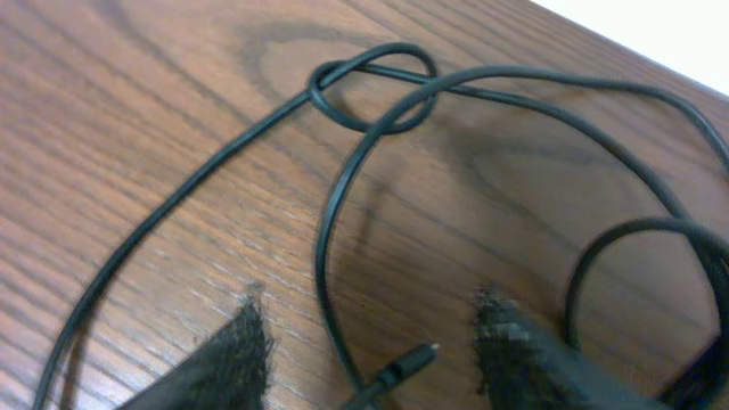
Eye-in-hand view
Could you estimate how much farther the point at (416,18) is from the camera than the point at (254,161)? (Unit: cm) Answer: 3.5cm
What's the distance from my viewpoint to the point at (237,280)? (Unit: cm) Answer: 14.1cm
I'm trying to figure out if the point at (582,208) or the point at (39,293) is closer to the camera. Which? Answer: the point at (39,293)
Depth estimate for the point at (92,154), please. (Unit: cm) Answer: 14.9cm
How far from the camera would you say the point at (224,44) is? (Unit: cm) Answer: 17.3cm
